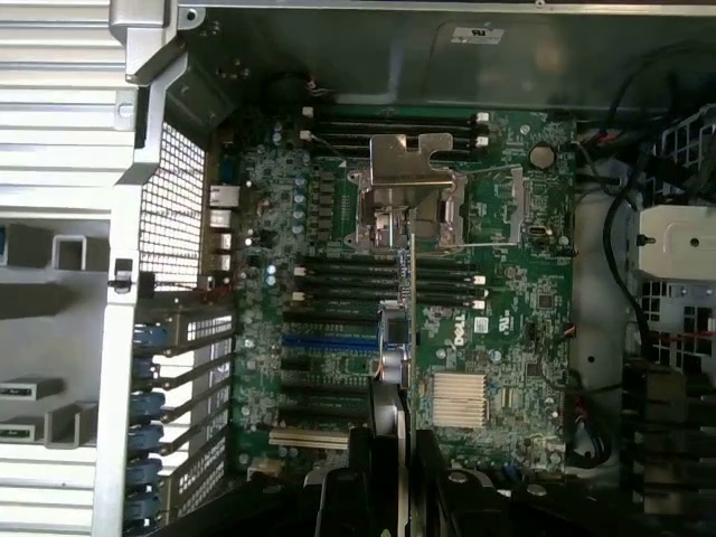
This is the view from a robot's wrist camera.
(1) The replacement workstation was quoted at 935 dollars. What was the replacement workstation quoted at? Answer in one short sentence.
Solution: It was quoted at 935 dollars.
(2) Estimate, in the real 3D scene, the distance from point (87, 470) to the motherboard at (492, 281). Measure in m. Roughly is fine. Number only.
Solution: 0.41
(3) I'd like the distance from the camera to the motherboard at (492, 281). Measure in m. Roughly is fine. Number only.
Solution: 0.37
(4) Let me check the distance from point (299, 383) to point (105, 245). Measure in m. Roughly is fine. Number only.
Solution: 0.21
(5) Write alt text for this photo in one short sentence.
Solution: A robot gripper reaches into an open computer case, seen from above.
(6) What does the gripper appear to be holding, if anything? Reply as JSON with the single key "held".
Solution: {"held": "a thin circuit board seen edge-on"}
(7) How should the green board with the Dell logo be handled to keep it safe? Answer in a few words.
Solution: Gently, with anti-static precautions
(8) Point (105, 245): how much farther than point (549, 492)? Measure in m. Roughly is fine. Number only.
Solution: 0.29
